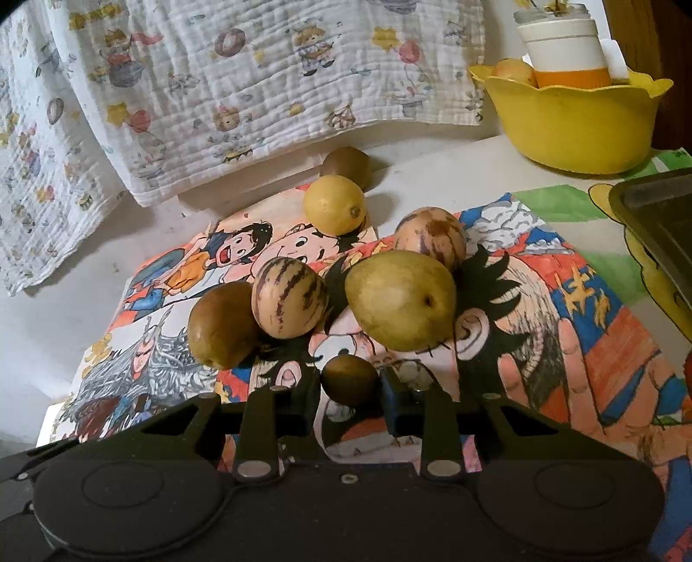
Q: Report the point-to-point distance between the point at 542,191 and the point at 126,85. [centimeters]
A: ~43.8 centimeters
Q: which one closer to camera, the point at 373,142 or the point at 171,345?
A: The point at 171,345, by the look of it.
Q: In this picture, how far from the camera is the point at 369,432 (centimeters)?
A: It's about 15.0 centimeters away.
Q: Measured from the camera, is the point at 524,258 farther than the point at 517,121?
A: nope
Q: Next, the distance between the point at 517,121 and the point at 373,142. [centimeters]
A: Looks like 17.7 centimeters.
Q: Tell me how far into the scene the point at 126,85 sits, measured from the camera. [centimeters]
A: Maybe 23.1 centimeters.
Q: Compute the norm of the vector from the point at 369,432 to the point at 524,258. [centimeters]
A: My estimate is 14.8 centimeters.
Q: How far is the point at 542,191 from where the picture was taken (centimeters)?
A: Somewhere near 23.8 centimeters.
